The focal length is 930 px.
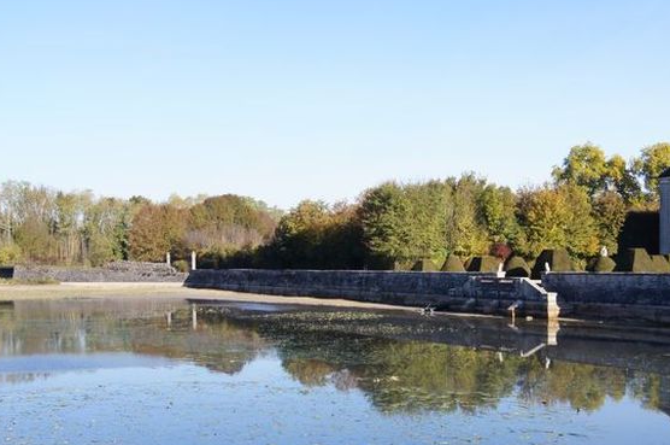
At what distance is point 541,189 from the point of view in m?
55.1

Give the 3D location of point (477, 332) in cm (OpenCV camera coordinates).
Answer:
(435, 334, 2787)

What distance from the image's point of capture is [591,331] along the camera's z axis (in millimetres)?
28334

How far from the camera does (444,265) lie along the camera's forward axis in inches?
1733

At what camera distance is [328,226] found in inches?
2138

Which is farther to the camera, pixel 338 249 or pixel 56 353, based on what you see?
pixel 338 249

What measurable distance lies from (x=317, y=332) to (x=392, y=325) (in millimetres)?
3933

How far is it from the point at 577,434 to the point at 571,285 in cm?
2355

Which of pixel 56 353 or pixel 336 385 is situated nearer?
pixel 336 385

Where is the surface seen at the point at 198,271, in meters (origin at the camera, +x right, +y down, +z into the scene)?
(-9.48, 3.50, 65.66)

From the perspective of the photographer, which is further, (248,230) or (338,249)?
(248,230)

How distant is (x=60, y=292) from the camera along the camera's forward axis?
57.1 m

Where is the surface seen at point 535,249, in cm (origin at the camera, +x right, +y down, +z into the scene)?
(1030, 136, 4697)

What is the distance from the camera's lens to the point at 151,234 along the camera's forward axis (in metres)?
78.9

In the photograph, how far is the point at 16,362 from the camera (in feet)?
63.7

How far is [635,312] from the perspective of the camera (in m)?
30.7

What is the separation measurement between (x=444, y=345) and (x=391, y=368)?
555 cm

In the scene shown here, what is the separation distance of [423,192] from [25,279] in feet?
102

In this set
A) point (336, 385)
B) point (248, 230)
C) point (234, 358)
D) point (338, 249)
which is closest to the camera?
point (336, 385)

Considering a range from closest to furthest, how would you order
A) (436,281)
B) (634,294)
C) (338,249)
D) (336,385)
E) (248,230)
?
(336,385) → (634,294) → (436,281) → (338,249) → (248,230)

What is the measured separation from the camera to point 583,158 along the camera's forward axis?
6856cm

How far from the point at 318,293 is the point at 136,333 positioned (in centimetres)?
2366

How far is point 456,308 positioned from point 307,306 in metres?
7.70
